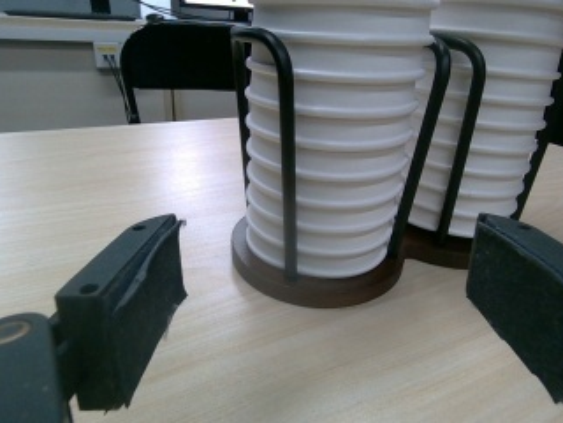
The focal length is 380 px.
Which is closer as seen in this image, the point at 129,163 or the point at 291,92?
the point at 291,92

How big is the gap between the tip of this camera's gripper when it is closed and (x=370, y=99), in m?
0.08

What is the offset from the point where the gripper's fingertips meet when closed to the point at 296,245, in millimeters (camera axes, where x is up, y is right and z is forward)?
(-10, -4, 79)

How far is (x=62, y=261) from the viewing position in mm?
225

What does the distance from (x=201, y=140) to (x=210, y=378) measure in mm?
338

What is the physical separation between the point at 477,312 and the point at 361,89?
0.13 metres

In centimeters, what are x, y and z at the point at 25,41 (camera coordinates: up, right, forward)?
(56.7, -85.3, 127.6)

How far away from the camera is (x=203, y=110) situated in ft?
5.21

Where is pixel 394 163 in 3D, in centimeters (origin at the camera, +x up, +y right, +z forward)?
(2.4, 5.5, 18.5)

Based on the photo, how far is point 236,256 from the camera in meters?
0.22

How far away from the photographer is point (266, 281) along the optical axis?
20.3cm

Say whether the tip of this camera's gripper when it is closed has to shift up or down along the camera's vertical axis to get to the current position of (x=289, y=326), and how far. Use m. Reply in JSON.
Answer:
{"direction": "down", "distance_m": 0.049}

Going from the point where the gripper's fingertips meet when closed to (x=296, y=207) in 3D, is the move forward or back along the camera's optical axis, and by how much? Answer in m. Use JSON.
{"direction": "forward", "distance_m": 0.070}

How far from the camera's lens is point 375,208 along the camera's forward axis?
0.626 ft

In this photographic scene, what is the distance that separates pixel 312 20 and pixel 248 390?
15.0 centimetres

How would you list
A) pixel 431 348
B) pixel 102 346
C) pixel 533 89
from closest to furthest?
pixel 102 346, pixel 431 348, pixel 533 89

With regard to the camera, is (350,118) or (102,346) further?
(350,118)

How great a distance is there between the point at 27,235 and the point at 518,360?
28.9 cm

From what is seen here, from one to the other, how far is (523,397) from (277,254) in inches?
4.97

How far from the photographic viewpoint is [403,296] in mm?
211

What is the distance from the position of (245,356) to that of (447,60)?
0.544 feet

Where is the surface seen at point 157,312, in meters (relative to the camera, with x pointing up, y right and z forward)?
(-0.022, -0.027, 0.084)

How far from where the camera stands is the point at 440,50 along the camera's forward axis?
180 mm

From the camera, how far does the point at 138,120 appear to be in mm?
1095

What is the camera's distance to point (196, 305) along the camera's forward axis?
7.75 inches

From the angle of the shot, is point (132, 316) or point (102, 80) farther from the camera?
point (102, 80)

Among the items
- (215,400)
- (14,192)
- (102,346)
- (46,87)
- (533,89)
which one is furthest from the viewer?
(46,87)
